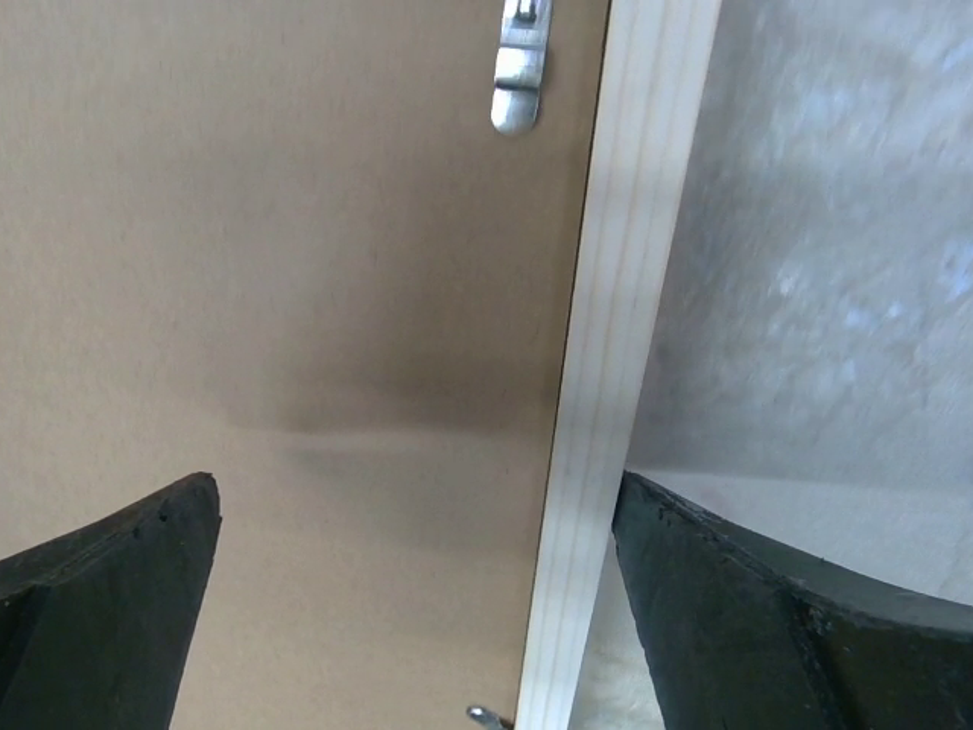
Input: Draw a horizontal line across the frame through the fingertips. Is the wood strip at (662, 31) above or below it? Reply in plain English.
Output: The wood strip at (662, 31) appears above the fingertips in the frame.
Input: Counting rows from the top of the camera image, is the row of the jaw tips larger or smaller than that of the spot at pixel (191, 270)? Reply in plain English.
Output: The row number is larger for the jaw tips.
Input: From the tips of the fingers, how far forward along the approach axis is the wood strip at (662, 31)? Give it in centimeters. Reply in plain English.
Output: The wood strip at (662, 31) is 3.0 cm ahead.
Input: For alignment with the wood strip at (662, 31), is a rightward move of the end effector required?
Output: Yep.
